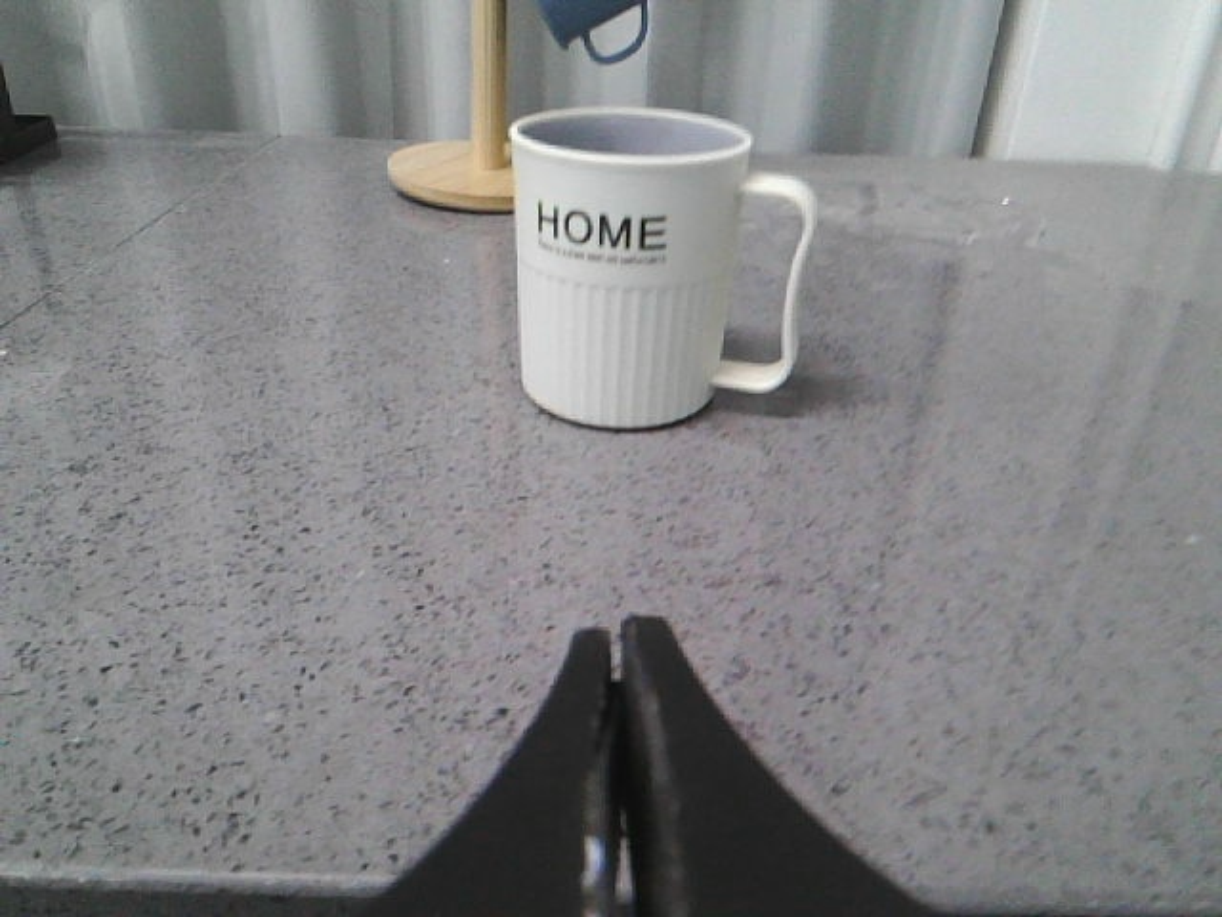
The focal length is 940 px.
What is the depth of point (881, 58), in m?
0.746
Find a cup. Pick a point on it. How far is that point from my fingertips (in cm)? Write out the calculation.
Where the fingertips would meet: pixel (629, 694), depth ≈ 11.7 cm
Cup: pixel (625, 199), depth ≈ 29.9 cm
Ahead = object depth - fingertip depth = 29.9 - 11.7 = 18.2 cm
Right of the fingertips ≈ 0.3 cm
Down from the fingertips ≈ -10.7 cm
Straight-line distance = √(ahead² + right² + down²) = √(18.2² + 0.3² + (-10.7)²) = 21.1 cm
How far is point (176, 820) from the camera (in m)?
0.193
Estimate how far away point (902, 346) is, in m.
0.423
